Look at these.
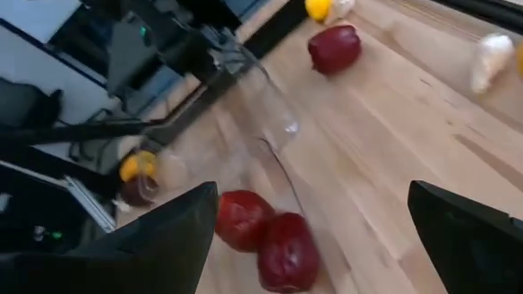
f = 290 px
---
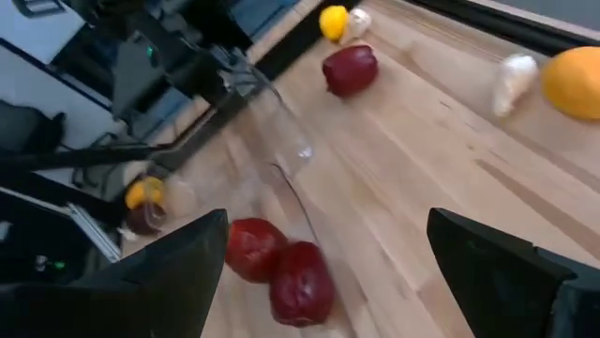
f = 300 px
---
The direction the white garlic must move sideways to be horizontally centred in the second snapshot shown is left.
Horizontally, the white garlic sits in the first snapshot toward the right.
